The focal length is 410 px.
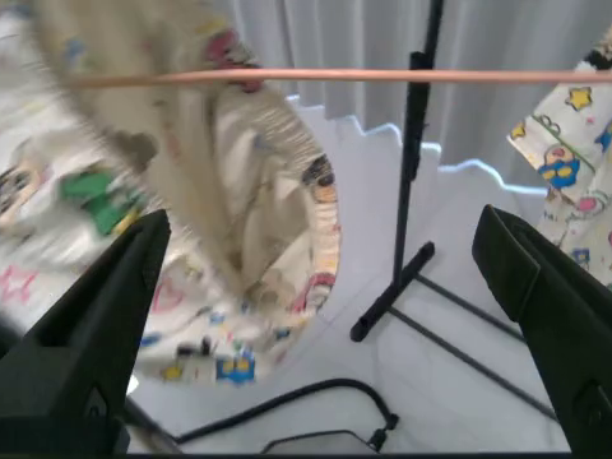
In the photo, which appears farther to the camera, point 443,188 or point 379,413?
point 443,188

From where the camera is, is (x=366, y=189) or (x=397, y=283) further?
(x=366, y=189)

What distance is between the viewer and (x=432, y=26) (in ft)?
2.168

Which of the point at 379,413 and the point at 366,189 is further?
the point at 366,189

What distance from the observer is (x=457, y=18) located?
1.230 meters

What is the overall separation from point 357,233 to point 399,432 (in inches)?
25.01

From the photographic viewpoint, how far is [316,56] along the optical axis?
1.647 m

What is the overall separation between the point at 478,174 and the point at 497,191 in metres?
0.101

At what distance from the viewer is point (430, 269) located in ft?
4.233

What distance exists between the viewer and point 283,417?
3.488 feet

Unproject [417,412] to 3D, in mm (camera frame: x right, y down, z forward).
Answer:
(279, 459, 1033)

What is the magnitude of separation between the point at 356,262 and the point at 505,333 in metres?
0.472

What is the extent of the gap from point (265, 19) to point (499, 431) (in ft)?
5.403

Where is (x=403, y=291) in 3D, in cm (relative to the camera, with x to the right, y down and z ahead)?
(29.3, 18.7, 125.0)

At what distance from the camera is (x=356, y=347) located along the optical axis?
116.3 centimetres

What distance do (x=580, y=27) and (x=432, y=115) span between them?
543 millimetres

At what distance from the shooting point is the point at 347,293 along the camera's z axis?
1.278 m

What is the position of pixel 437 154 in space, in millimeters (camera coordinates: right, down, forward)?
(507, -288, 1600)

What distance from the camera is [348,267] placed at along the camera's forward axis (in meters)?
1.338

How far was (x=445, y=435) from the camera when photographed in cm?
99.1

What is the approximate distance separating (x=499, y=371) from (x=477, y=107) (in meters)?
0.833
